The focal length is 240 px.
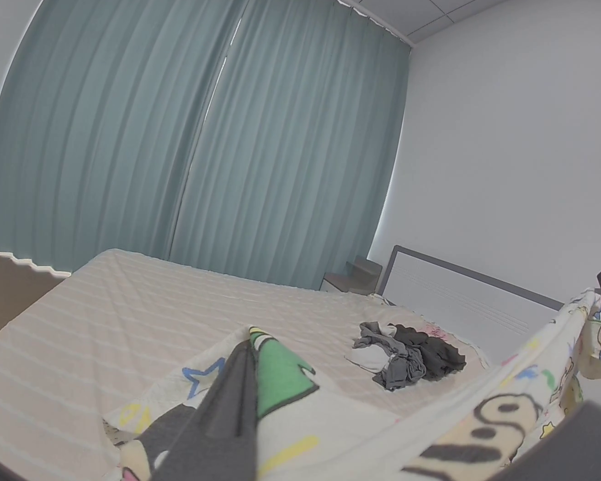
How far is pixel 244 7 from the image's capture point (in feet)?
4.16

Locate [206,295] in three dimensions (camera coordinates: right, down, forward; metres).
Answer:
(-0.436, 0.266, 1.053)

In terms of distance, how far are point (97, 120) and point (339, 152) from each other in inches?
72.10

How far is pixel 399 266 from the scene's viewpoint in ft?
6.02

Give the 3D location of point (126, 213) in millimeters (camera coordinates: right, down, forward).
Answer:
(-1154, -165, 1303)

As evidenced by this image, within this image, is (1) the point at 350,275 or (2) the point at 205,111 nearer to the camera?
(2) the point at 205,111

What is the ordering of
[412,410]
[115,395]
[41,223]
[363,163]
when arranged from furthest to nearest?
[363,163] → [41,223] → [412,410] → [115,395]

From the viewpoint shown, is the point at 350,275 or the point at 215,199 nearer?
the point at 215,199

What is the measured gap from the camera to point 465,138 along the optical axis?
4.807ft

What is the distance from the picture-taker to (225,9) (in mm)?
1214

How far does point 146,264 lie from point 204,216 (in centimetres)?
53.9

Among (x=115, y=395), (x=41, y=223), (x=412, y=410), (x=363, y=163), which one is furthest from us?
(x=363, y=163)

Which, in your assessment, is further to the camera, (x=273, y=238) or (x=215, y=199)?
(x=273, y=238)

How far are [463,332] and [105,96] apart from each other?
2703 mm

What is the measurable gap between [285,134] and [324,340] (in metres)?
1.39

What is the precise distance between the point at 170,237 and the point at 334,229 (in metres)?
1.30

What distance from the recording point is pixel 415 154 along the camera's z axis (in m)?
1.90

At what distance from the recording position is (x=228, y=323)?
2.883 ft

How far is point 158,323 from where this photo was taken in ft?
2.29

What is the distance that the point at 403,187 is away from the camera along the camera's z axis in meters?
1.98

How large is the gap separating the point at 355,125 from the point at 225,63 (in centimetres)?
115.9

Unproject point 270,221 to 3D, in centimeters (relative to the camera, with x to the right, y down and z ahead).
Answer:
(-21.8, -14.3, 173.9)

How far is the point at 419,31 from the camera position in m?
1.72
